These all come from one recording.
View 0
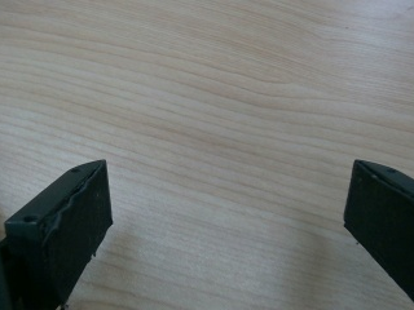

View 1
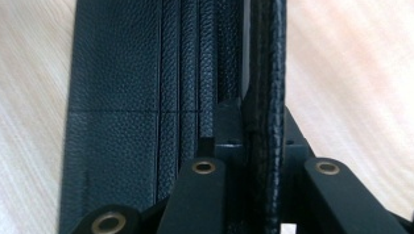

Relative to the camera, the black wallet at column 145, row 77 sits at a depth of 13.1 cm.
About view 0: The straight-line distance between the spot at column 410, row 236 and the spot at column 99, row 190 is 8.3 cm.
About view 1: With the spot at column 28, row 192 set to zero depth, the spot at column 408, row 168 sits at 3.5 cm.
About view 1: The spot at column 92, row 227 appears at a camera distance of 5.8 cm.
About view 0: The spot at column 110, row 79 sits 14.7 cm from the camera.
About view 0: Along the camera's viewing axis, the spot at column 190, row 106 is 14.0 cm out.
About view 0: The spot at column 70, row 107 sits 13.6 cm from the camera.
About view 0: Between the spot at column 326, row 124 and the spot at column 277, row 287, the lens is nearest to the spot at column 277, row 287.
